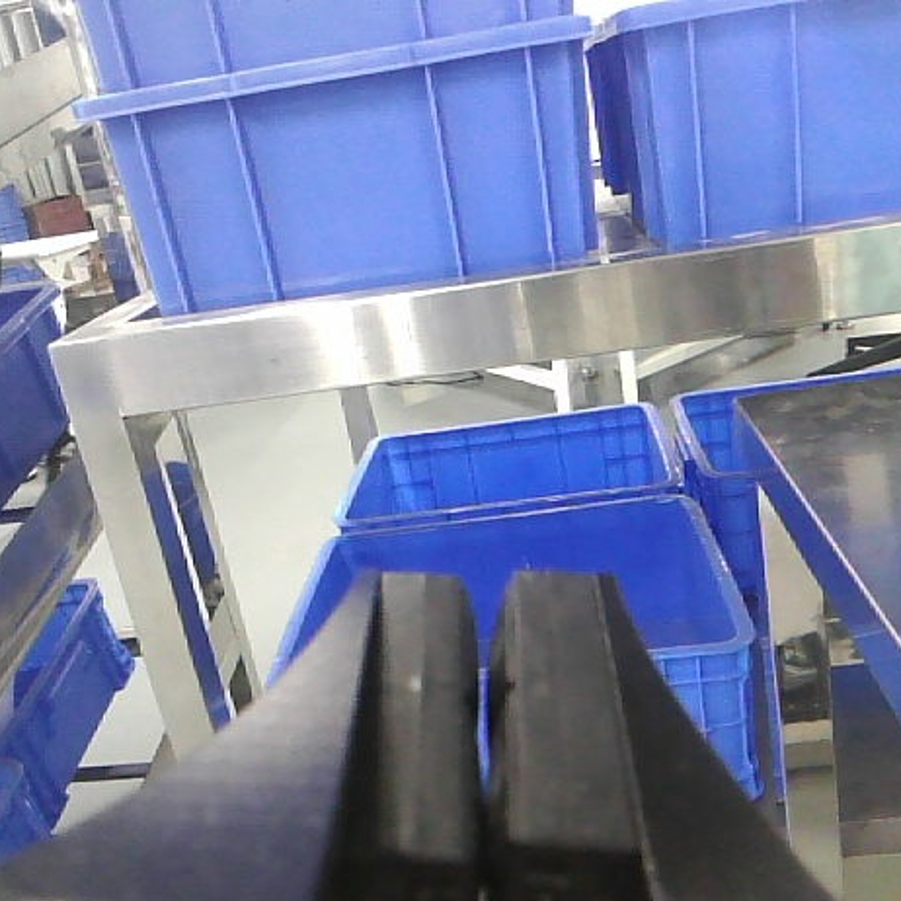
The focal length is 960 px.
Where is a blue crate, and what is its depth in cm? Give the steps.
Pixel: (254, 209)
Opposite edges: (133, 214), (585, 137)
Apparent size = √((585 - 133)² + (214 - 137)²) = 459 px
True size ≈ 31.6 cm
Distance from the camera = focal length · true size / apparent size = 960 · 31.6 / 459 = 66.1 cm
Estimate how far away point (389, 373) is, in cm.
65.4
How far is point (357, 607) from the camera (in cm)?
10.6
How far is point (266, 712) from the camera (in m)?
0.09
